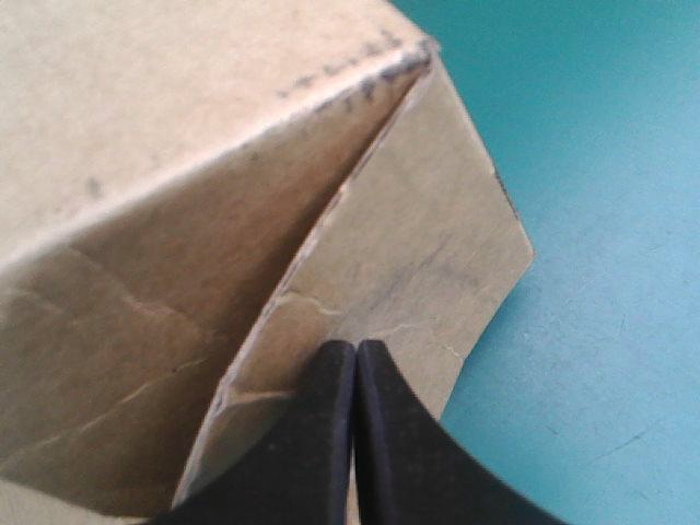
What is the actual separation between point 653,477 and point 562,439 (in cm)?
4.2

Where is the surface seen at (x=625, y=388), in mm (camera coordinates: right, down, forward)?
(138, 76, 273)

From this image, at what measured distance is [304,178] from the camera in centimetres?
8.9

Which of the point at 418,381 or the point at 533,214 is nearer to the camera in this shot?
the point at 418,381

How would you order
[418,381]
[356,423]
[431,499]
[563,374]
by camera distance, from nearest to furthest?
[431,499], [356,423], [418,381], [563,374]

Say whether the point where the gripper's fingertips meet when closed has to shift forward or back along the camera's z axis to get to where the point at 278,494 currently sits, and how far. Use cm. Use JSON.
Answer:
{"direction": "back", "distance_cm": 5.8}

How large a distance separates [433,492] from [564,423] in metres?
0.238

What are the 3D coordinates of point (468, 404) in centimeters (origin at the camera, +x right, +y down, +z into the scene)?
(6.3, 8.8, 28.7)

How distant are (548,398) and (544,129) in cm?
15.4

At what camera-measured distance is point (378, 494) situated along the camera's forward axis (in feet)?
0.219

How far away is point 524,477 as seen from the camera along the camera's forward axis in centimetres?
27.1

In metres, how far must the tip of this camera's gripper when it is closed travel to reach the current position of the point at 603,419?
0.203

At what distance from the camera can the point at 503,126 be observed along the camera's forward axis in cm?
33.0

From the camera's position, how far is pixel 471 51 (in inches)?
13.81

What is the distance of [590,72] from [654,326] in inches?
6.04

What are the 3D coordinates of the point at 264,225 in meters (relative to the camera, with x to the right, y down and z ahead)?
(-0.014, -0.002, 0.091)

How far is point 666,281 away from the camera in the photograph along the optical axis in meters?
0.284

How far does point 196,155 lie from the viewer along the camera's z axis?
7.5 cm

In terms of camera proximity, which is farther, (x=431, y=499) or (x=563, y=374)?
(x=563, y=374)

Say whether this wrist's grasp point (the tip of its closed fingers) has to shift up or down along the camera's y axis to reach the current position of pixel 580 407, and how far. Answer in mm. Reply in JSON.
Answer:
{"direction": "down", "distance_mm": 54}

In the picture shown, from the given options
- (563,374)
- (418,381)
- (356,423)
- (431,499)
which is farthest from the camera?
(563,374)

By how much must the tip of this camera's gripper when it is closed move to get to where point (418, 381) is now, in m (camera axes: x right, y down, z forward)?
(0.024, 0.022, 0.079)

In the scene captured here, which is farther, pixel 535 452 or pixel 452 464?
pixel 535 452

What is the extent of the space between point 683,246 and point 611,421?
0.326 ft

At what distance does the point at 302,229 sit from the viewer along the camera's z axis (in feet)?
0.320

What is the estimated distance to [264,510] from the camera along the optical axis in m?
0.061

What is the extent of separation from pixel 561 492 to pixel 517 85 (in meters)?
0.229
